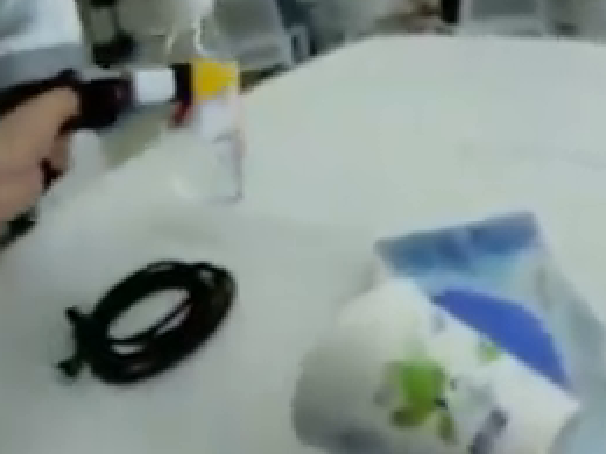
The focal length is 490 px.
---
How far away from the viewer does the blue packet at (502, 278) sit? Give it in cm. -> 25.9 cm
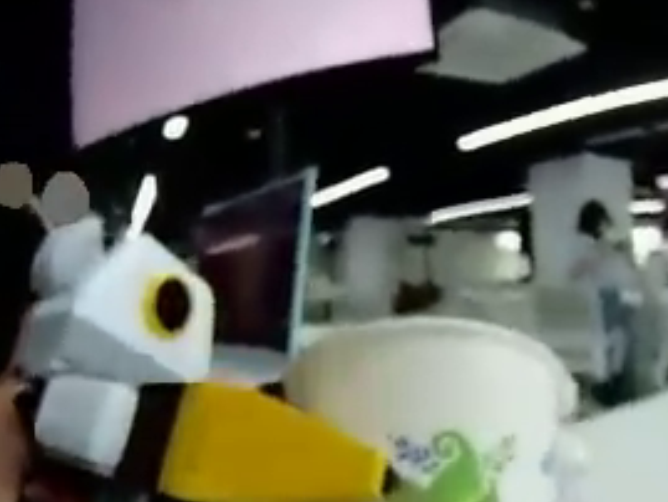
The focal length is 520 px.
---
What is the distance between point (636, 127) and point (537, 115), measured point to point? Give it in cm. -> 112.7 cm
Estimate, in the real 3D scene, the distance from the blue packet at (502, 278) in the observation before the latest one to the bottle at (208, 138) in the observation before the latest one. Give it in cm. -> 23.5 cm
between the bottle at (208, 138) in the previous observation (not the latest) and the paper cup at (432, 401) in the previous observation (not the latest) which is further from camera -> the bottle
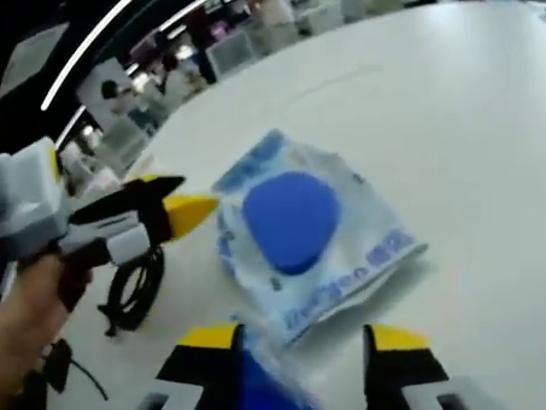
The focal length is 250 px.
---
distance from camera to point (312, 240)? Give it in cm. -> 17.6 cm
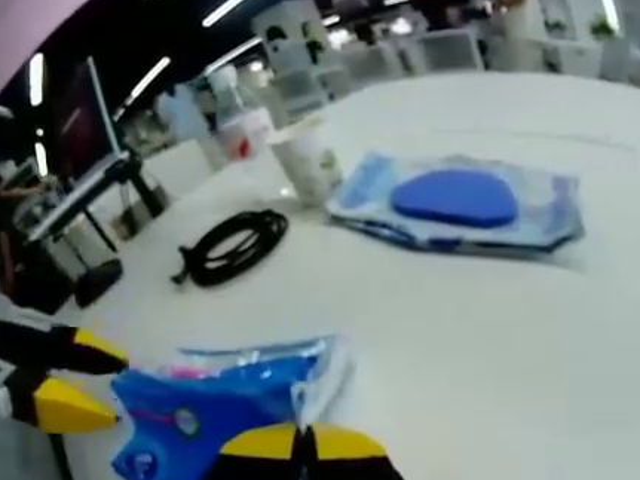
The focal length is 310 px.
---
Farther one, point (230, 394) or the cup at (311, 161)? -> the cup at (311, 161)
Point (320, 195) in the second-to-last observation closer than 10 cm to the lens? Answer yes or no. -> no
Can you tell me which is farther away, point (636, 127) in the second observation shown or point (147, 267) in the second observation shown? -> point (636, 127) in the second observation shown
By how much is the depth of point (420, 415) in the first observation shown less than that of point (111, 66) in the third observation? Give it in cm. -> 366.9 cm
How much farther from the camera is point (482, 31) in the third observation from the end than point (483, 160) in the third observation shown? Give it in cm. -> 275.4 cm
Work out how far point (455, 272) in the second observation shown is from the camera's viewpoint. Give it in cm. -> 534.5 cm
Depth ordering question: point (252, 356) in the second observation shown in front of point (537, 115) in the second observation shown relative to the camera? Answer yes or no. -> yes
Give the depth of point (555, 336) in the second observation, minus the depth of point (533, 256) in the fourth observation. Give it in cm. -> 270.6 cm
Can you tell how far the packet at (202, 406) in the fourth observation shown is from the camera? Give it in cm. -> 13.3 cm
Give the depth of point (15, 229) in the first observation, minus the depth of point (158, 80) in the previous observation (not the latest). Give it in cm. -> -191.5 cm
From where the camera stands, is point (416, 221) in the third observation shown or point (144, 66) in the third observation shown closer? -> point (416, 221) in the third observation shown
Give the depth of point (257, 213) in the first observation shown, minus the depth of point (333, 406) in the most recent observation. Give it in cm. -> 28.6 cm
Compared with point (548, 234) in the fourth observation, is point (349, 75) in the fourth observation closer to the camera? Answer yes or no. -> no
